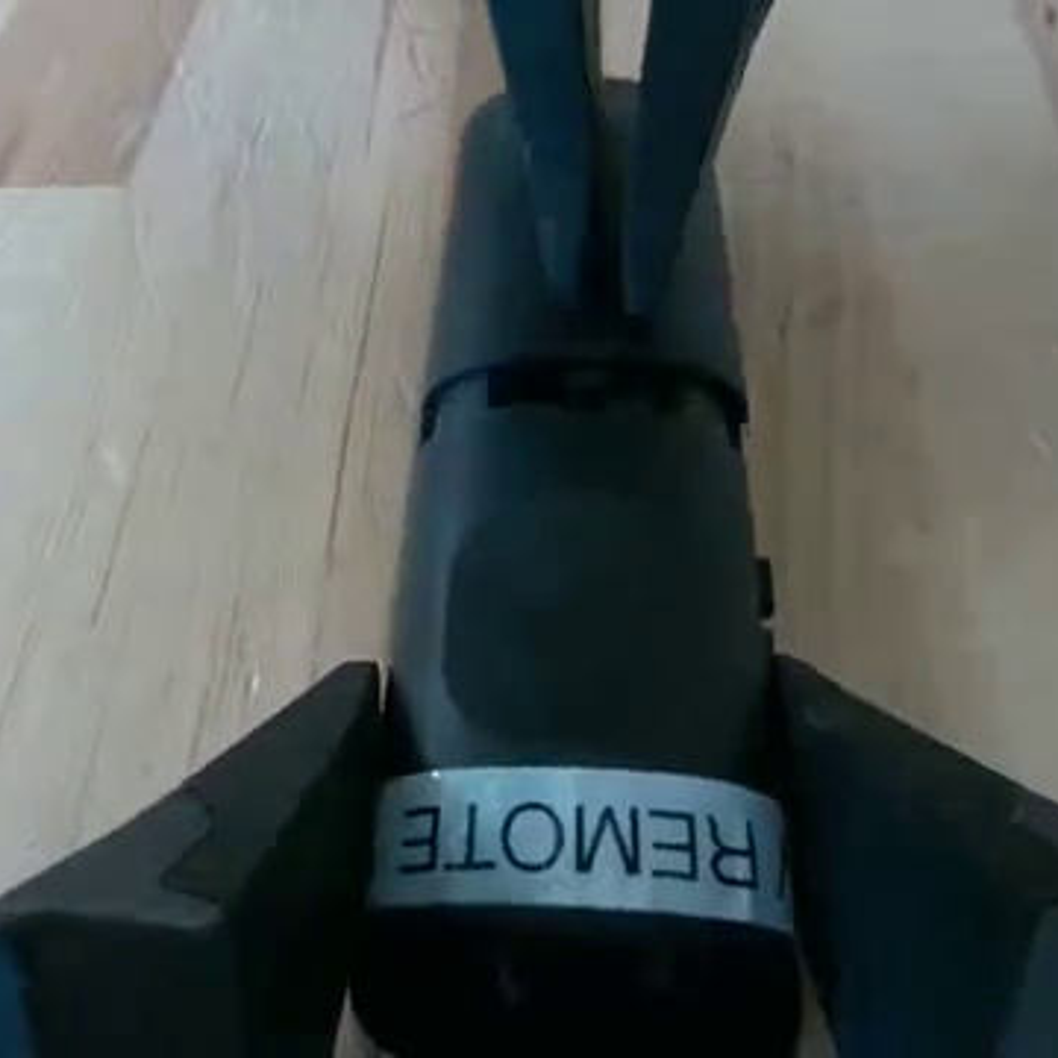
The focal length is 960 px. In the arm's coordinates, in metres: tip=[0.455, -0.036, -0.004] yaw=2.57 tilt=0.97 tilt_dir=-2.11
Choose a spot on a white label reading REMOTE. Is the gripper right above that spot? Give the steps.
White label reading REMOTE: pixel (577, 850)
Where the gripper would land: (559, 702)
Error right in the picture ≈ 0.001 m
Error up in the picture ≈ -0.023 m
Picture right, in the arm's axes = (cos(yaw), sin(yaw)) = (cos(2.57), sin(2.57)) = (-0.841, 0.541)
Picture up, in the arm's axes = (-sin(yaw), cos(yaw)) = (-0.541, -0.841)
Move = error right × picture right + error up × picture up = 0.001 × (-0.841, 0.541) + (-0.023) × (-0.541, -0.841) = (0.012, 0.020) m
Target = tip + move = (0.455, -0.036) + (0.012, 0.020) = (0.467, -0.016) m
Length of the move = √(0.012² + 0.020²) = 0.023 m
Lined up (within 0.02 m)? 0.023 ≥ 0.02, so no
